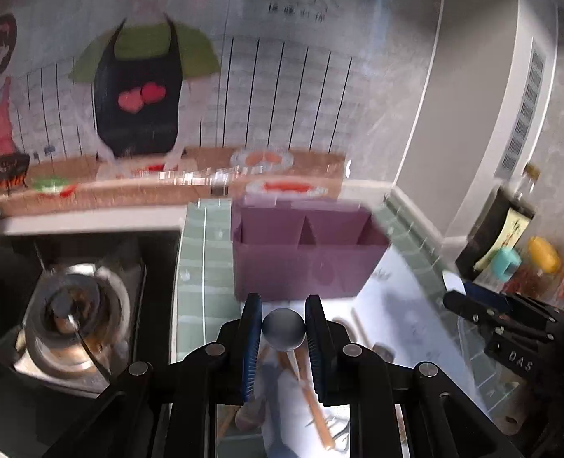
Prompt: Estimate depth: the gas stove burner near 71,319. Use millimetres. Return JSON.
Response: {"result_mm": 210}

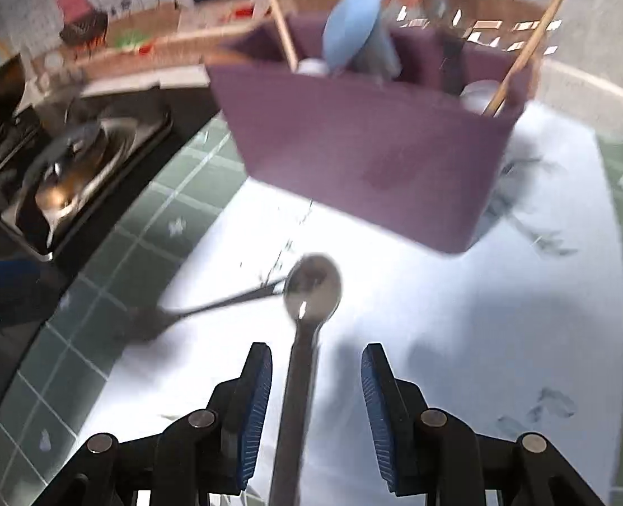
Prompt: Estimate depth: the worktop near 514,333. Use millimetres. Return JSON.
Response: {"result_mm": 164}

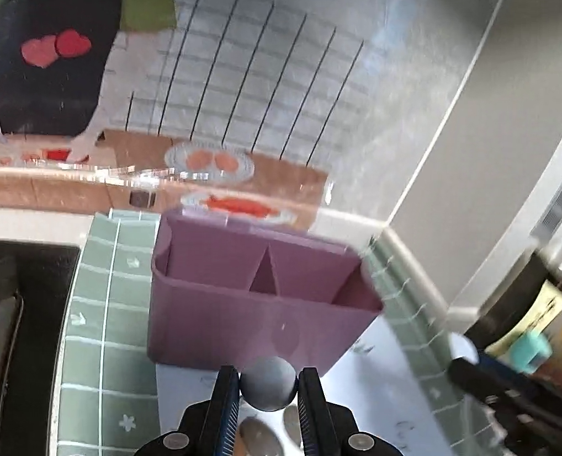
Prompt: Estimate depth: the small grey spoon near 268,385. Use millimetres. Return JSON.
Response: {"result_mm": 111}

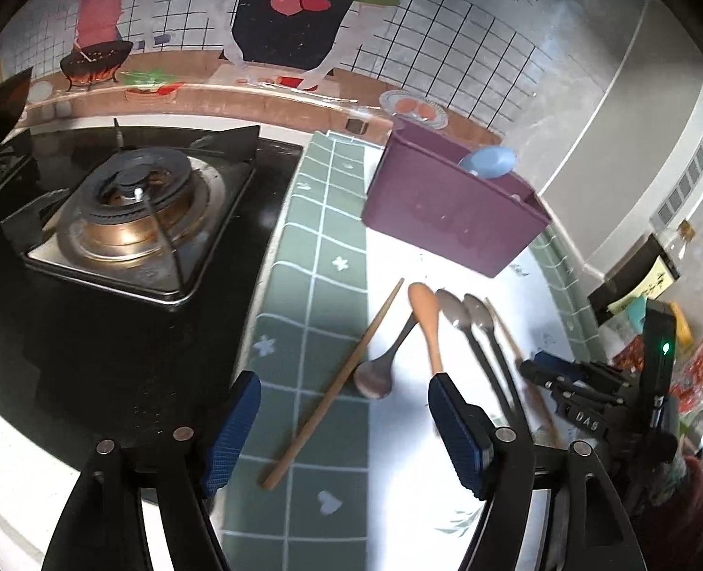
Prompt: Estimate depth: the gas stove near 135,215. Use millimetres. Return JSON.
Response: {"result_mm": 174}

